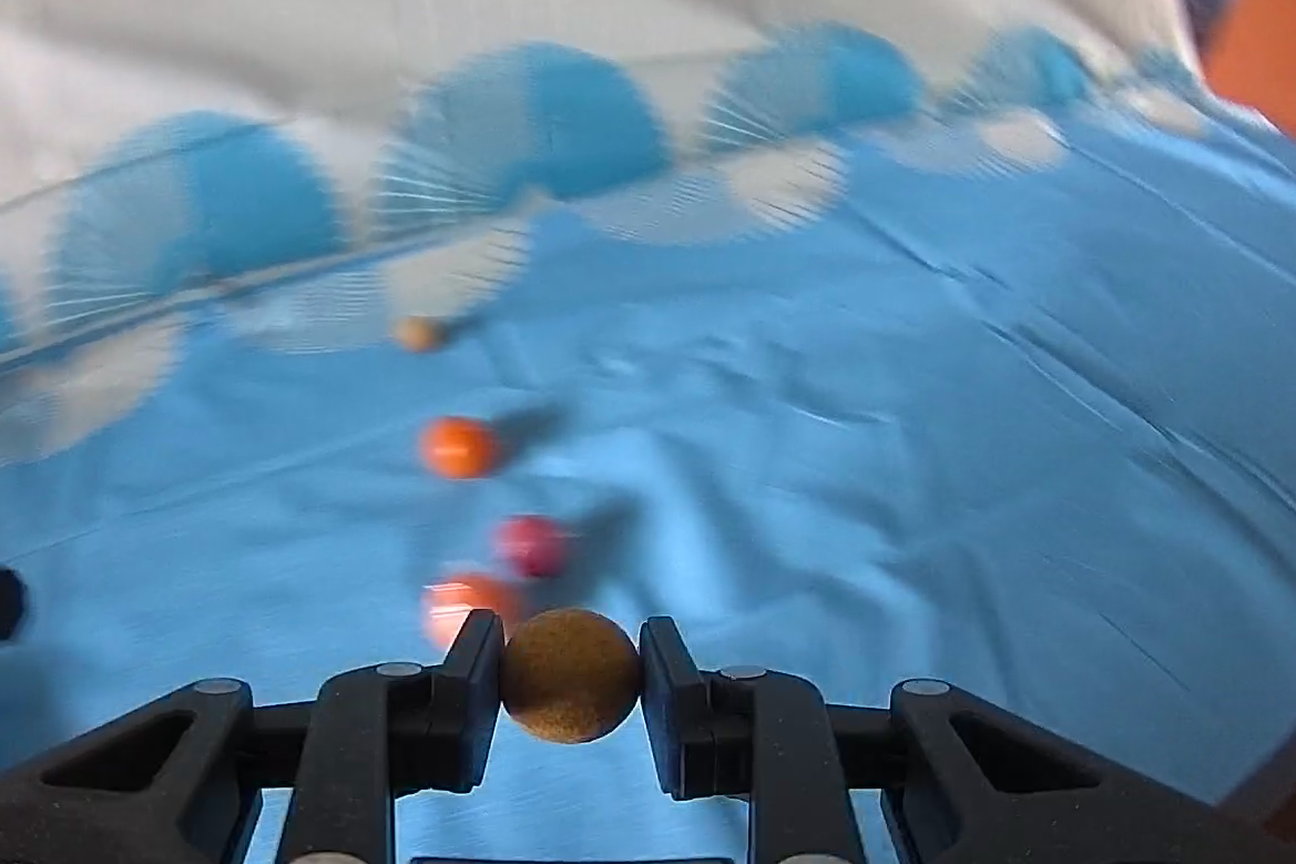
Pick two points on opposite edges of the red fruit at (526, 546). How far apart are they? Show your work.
Physical size ~ 3.3 cm
Edges: (497, 546), (567, 546)
Size in the image = 567 - 497 = 70 px
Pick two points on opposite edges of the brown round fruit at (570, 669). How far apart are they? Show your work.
Physical size ~ 2.2 cm
Edges: (570, 609), (570, 742)
Size in the image = 742 - 609 = 133 px
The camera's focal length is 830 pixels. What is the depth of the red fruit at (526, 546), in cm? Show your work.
Depth = focal length * physical size / size in the image = 830 * 3.3 / 70 = 39.1 cm
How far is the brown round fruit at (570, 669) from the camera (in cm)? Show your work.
Depth = focal length * physical size / size in the image = 830 * 2.2 / 133 = 13.7 cm
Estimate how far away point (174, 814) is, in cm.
6.3
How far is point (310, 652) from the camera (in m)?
0.379
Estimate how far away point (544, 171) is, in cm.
70.0
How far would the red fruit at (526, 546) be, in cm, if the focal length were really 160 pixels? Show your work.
Depth = focal length * physical size / size in the image = 160 * 3.3 / 70 = 7.5 cm
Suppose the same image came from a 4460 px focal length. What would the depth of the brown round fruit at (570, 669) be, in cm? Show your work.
Depth = focal length * physical size / size in the image = 4460 * 2.2 / 133 = 73.8 cm
